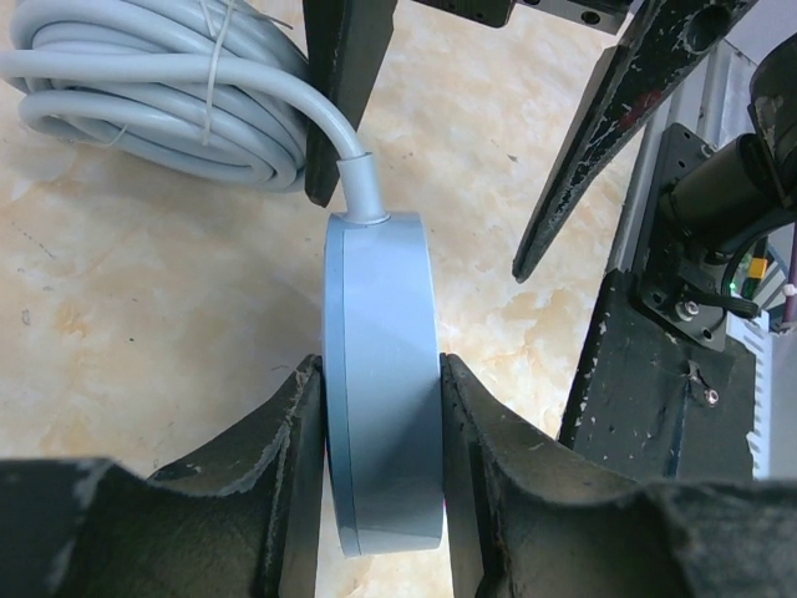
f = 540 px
object width the round pale blue socket near (381, 339) (cm) ... 2.6
length (the round pale blue socket near (381, 339)) (cm) ... 8.6
depth at the round pale blue socket near (381, 339) (cm) ... 12.8
